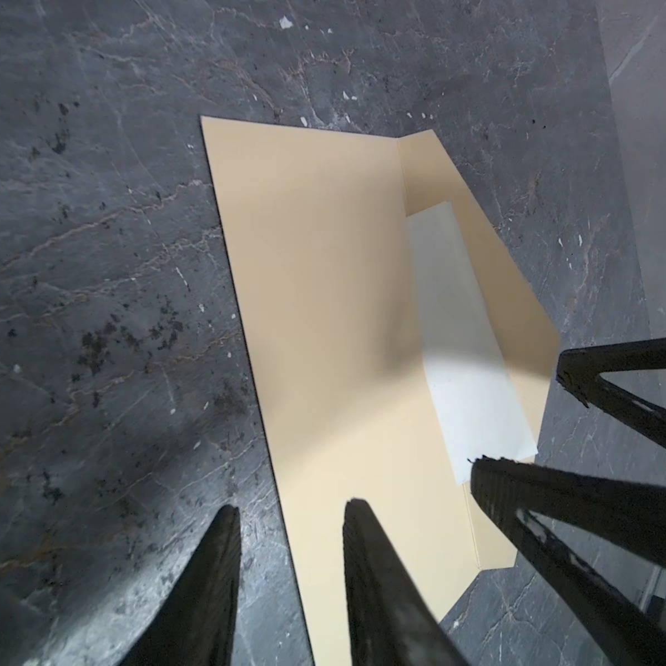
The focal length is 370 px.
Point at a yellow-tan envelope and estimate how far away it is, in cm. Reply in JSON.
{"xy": [309, 288], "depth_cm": 15.1}
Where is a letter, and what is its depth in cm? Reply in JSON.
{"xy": [453, 322], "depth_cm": 18.8}
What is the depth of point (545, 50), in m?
0.326
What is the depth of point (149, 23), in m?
0.122
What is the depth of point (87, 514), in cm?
10.1
